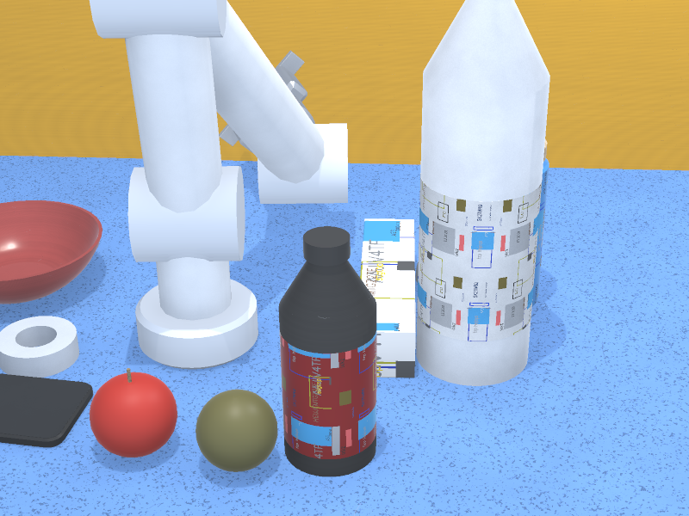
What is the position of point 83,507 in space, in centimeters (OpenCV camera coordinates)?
(-17.1, 16.4, 75.1)

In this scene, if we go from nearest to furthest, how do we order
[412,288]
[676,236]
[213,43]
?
[213,43] < [412,288] < [676,236]

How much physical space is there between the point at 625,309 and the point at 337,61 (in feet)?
1.752

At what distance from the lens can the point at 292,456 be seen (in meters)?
0.784

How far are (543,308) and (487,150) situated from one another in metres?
0.236

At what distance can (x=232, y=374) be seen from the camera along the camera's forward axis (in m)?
0.887

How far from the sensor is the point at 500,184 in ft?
2.597

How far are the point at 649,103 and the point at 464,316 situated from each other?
2.024 feet

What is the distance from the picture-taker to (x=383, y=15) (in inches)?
52.09

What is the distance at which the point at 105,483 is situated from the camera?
772mm

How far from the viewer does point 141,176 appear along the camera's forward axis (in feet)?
2.803

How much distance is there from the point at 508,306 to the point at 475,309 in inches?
0.99

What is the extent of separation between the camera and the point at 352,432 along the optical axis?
0.763 m

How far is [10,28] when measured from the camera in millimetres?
1365

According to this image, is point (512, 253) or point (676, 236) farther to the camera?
point (676, 236)

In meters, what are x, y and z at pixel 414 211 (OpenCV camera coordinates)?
(0.070, -0.047, 1.140)

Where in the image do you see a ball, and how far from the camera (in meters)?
(236,430), 0.750 meters

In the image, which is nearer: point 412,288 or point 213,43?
point 213,43
